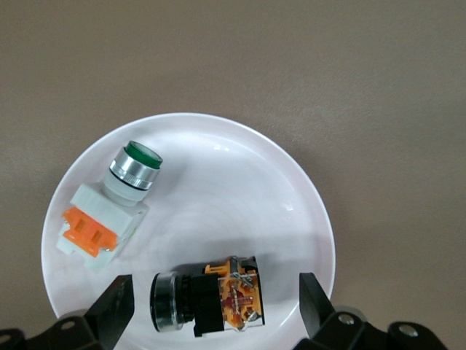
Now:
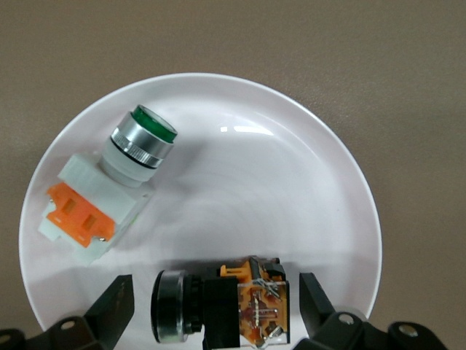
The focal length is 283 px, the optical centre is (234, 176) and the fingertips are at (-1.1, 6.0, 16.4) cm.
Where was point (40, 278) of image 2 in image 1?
[60, 287]
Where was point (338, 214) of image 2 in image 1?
[299, 216]
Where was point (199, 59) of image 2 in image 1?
[176, 99]
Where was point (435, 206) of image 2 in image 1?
[380, 202]
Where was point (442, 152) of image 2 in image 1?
[381, 157]
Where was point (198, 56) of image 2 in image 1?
[175, 97]
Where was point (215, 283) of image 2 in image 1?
[200, 279]
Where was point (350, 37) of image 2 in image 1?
[296, 72]
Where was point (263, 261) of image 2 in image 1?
[241, 259]
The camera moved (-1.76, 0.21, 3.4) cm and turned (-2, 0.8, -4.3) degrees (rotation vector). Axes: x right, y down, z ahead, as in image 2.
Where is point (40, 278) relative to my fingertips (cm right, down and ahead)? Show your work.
Match in image 1: (60, 287)
Lens distortion: small
Corrected for the turn = (60, 287) rotated by (2, -0.8, 4.3) degrees = (49, 263)
Disparity in y = 263 − 278 = -15 px
Pixels from centre = 263 − 176 = 87 px
Depth = (focal length × move down − pixels from centre × move ahead) ÷ disparity = (283 × 0.21 − 87 × 3.4) ÷ (-15) = (59.43 − 295.8) ÷ (-15) = -236.37 ÷ (-15) = 15.8 cm
Right of the camera ≈ -11.0 cm
Down from the camera ≈ 5.8 cm
From the fingertips = (right, down, depth) − fingertips = (-11.0, 5.8, 15.8) − (-1.1, 6.0, 16.4) = (-9.9, -0.2, -0.6) cm
If I closed now, would that point be between the fingertips? no
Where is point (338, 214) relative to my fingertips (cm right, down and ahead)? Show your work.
Match in image 1: (299, 216)
Lens distortion: small
Corrected for the turn = (299, 216) rotated by (2, -0.8, 4.3) degrees = (292, 210)
Disparity in x = 292 − 338 = -46 px
Pixels from centre = 292 − 234 = 58 px
Depth = (focal length × move right − pixels from centre × move ahead) ÷ disparity = (283 × (-1.76) − 58 × 3.4) ÷ (-46) = (-498.08 − 197.2) ÷ (-46) = -695.28 ÷ (-46) = 15.1 cm
Right of the camera = (x − centre x) × depth ÷ focal length = (338 − 234) × 15.1 ÷ 283 = 5.5 cm
Down from the camera = (y − centre y) × depth ÷ focal length = (214 − 176) × 15.1 ÷ 283 = 2.0 cm
From the fingertips = (right, down, depth) − fingertips = (5.5, 2.0, 15.1) − (-1.1, 6.0, 16.4) = (6.6, -4.0, -1.3) cm
If I closed now, would that point be between the fingertips? no
